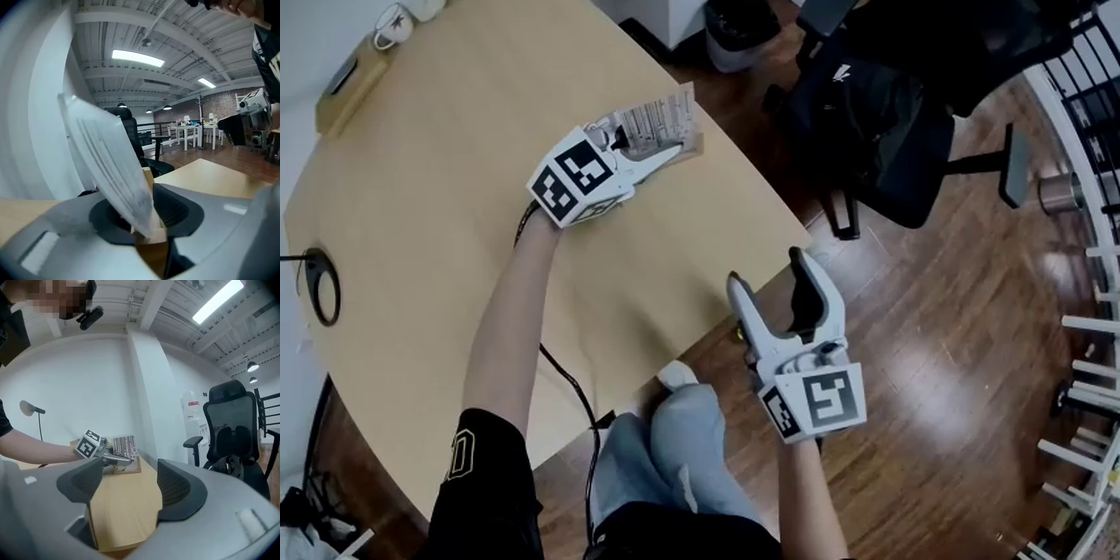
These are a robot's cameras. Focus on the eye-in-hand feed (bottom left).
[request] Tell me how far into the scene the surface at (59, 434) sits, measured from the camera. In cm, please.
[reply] 75.4cm
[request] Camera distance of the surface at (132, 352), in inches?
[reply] 42.5in
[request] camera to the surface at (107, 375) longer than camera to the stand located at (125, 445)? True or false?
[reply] true
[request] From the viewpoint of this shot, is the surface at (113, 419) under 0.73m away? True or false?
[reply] false
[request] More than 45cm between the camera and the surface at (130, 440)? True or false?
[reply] false
